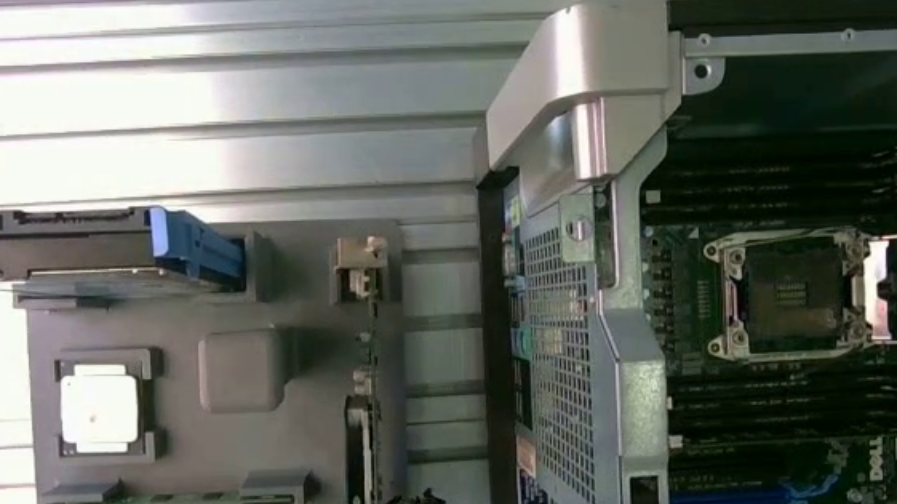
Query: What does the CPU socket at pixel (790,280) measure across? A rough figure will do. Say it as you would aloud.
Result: eight centimetres
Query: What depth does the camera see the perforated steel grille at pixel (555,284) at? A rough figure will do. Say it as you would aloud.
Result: twenty-seven centimetres
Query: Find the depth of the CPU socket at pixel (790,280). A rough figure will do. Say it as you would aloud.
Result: thirty-six centimetres
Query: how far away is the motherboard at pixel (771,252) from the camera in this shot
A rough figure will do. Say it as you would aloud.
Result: thirty-six centimetres
